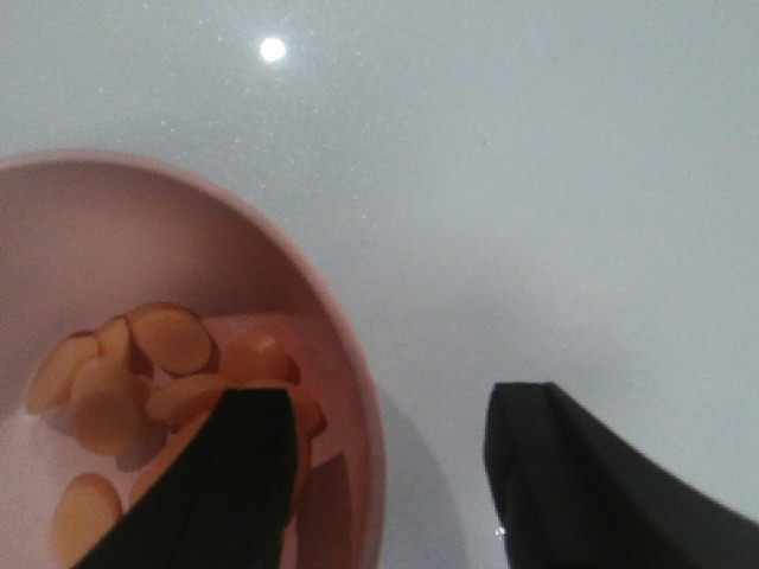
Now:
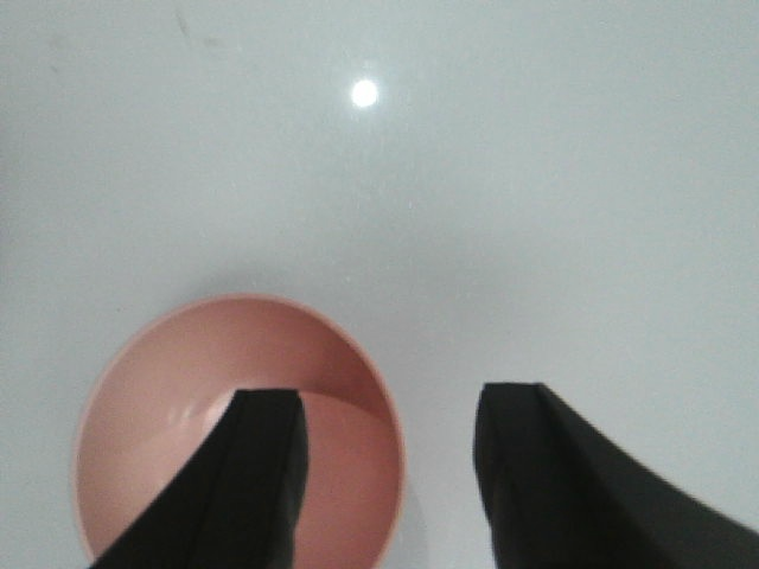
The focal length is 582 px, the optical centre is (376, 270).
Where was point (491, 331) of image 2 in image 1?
[455, 158]
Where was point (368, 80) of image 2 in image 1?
out of view
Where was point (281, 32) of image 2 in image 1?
out of view
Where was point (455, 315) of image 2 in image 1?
[393, 149]
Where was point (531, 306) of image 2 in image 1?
[507, 103]
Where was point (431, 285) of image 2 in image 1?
[343, 113]
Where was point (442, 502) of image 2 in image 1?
[446, 438]
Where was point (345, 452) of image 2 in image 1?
hidden
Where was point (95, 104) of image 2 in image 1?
out of view
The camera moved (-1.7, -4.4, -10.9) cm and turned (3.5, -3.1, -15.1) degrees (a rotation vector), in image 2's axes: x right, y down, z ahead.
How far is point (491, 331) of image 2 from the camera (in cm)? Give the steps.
In image 1: (455, 158)
Lens distortion: small
Without the rotation = (455, 158) rotated by (-3.5, 3.1, 15.1) degrees = (508, 222)
Shift in y = 222 - 331 = -109 px
Pixels from centre = 222 - 270 = -48 px
Depth = (focal length * move down - pixels from centre * move ahead) / shift = (582 * (-4.4) - (-48) * (-10.9)) / (-109) = (-2560.8 - 523.2) / (-109) = -3084 / (-109) = 28.3 cm
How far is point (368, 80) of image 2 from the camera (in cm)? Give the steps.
In image 1: out of view, so can't triangulate
Estimated depth ≈ 31.9 cm
